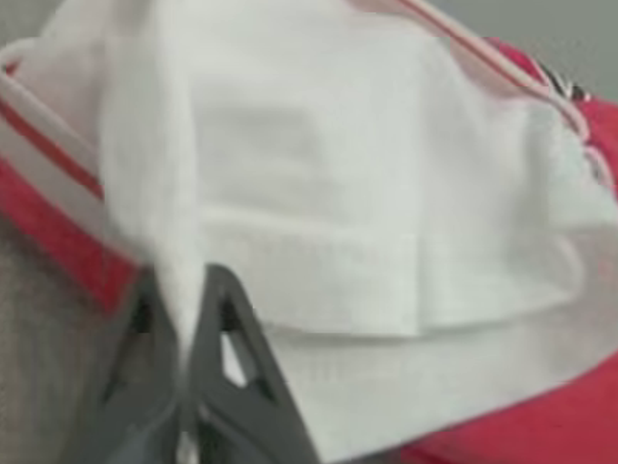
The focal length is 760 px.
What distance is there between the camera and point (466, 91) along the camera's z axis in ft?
0.505

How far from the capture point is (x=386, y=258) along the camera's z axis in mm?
129

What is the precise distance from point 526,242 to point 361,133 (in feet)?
0.131

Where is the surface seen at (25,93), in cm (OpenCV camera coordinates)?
(-4.8, -2.4, 12.3)

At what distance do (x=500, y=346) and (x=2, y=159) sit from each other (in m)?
0.097

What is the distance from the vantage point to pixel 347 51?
13.7cm

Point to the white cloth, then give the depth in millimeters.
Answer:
(298, 198), 124 millimeters

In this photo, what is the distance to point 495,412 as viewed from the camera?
0.154 m

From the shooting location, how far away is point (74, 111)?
0.395 ft

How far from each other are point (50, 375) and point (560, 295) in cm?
9.5

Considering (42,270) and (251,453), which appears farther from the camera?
(42,270)

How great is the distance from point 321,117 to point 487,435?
72 millimetres

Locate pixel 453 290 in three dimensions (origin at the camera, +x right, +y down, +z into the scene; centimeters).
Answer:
(2.5, 1.0, 13.6)

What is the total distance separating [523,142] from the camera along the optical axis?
15.5cm

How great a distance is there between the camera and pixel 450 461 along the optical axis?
0.155 metres

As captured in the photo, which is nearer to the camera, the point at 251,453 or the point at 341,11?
the point at 251,453

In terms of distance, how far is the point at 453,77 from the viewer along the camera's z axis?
15.2 cm
